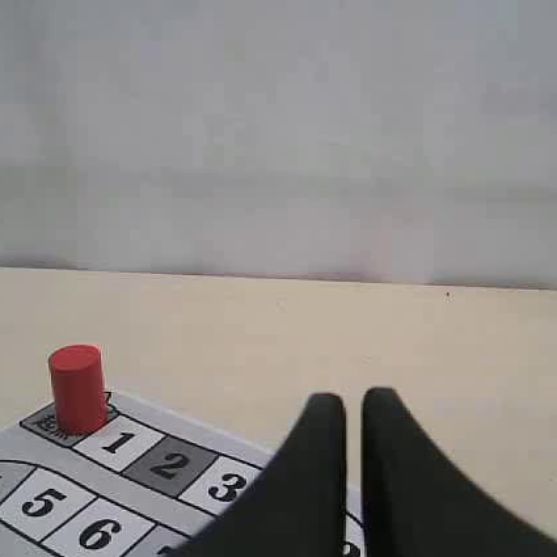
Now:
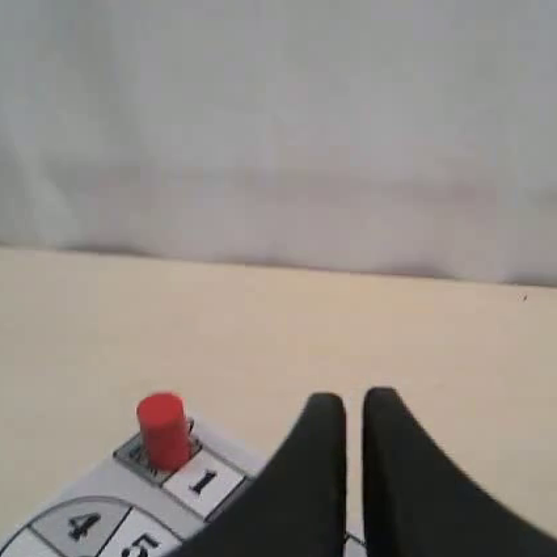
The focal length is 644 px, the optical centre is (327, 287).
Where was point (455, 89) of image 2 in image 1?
[369, 85]
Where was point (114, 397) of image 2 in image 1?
[23, 378]
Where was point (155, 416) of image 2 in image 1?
[67, 363]
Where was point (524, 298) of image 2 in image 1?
[447, 296]
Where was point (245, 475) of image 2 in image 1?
[167, 434]
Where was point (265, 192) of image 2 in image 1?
[191, 194]
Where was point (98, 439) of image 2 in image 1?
[3, 412]
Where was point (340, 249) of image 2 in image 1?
[266, 255]
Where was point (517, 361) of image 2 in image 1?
[444, 339]
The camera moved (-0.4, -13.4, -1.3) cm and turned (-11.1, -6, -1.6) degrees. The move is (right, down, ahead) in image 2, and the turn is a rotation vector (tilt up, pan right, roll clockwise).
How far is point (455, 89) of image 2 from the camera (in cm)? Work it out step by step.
In image 1: (369, 85)
Lens distortion: small
With the camera's turn undone = (369, 85) rotated by (11.1, 6, 1.6) degrees = (452, -65)
Disparity in y = -65 − 89 = -154 px
Pixels from centre = -65 − 287 = -352 px
Depth = (focal length × move down − pixels from centre × move ahead) / disparity = (644 × (-13.4) − (-352) × (-1.3)) / (-154) = (-8629.6 − 457.6) / (-154) = -9087.2 / (-154) = 59.0 cm
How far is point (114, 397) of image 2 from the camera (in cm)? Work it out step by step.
In image 1: (23, 378)
Lens distortion: small
With the camera's turn undone = (23, 378) rotated by (11.1, 6, 1.6) degrees = (103, 244)
Disparity in y = 244 − 397 = -153 px
Pixels from centre = 244 − 287 = -43 px
Depth = (focal length × move down − pixels from centre × move ahead) / disparity = (644 × (-13.4) − (-43) × (-1.3)) / (-153) = (-8629.6 − 55.9) / (-153) = -8685.5 / (-153) = 56.8 cm
